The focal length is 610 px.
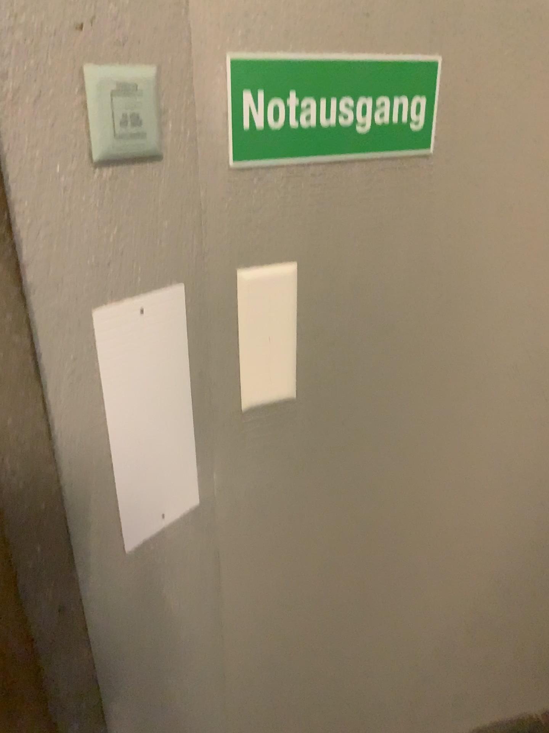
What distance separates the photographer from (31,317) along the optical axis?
592 mm

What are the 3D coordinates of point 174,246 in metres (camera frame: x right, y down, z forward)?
(-0.12, -0.13, 0.71)

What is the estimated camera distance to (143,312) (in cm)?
70

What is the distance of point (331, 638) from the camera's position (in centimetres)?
119

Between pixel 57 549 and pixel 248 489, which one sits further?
pixel 248 489

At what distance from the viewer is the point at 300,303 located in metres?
0.85

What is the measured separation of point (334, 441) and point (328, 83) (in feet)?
1.71

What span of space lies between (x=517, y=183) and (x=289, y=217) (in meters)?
0.38

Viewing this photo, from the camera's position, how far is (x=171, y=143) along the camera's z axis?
67 centimetres

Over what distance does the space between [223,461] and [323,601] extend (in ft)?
1.39

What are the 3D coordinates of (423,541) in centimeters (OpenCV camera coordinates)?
(29, 36, 119)

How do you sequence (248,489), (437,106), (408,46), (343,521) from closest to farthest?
(408,46)
(437,106)
(248,489)
(343,521)

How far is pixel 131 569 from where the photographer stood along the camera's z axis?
82cm

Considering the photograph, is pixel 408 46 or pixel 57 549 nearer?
pixel 57 549

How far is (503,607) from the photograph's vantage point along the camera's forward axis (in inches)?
54.7

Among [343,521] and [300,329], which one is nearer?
[300,329]

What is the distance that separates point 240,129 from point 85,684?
704 millimetres

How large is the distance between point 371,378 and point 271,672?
0.62 meters

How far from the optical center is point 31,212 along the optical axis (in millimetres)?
564

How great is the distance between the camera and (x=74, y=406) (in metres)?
0.67

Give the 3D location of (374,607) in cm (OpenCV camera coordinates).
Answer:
(20, 50, 122)

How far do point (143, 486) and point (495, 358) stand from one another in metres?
0.64

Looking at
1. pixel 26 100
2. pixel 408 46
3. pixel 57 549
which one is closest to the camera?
pixel 26 100
